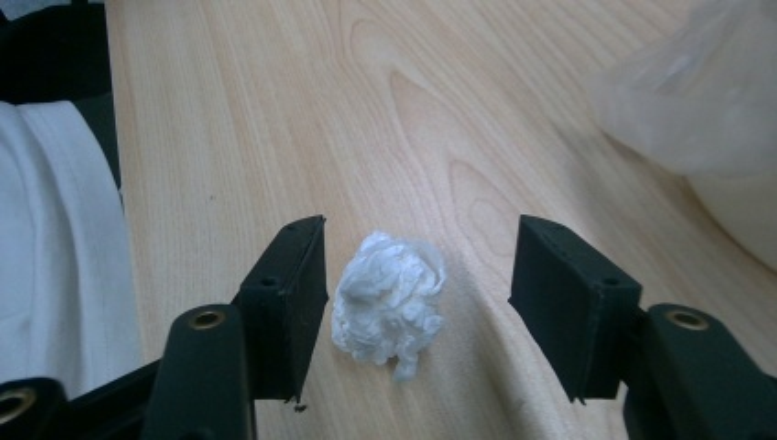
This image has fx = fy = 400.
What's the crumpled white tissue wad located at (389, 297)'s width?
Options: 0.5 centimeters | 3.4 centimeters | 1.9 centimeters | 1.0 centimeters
3.4 centimeters
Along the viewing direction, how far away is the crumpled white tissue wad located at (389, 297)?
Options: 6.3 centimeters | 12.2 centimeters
12.2 centimeters
